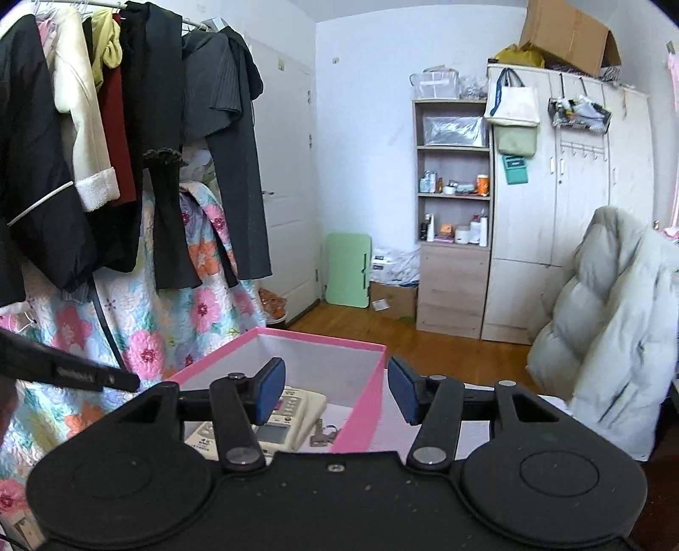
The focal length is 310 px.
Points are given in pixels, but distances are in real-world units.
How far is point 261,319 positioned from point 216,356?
98.9 cm

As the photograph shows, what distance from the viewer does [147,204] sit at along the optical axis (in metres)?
0.87

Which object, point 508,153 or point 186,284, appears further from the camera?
point 508,153

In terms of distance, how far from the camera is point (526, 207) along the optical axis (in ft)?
5.18

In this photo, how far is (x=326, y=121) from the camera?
7.378 ft

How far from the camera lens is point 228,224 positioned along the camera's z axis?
106.3cm

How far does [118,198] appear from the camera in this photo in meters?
0.61

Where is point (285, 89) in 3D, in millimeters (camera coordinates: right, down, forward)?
(-346, -1431, 1862)

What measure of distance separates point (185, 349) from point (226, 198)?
0.56 meters

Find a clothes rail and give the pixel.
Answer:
(99, 4)

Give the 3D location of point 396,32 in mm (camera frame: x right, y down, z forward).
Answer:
(465, -1991, 1757)

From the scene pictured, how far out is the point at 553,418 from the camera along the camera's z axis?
64mm

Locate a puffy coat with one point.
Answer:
(607, 331)

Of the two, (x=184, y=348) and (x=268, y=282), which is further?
(x=268, y=282)

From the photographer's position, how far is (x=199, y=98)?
0.81 meters

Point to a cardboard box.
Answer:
(564, 33)

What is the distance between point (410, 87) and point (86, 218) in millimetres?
2173

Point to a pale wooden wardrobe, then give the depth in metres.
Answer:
(572, 211), 1.449 metres

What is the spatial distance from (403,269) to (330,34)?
2.07 metres

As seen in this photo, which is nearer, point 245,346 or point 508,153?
point 245,346

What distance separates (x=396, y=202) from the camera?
2214 millimetres
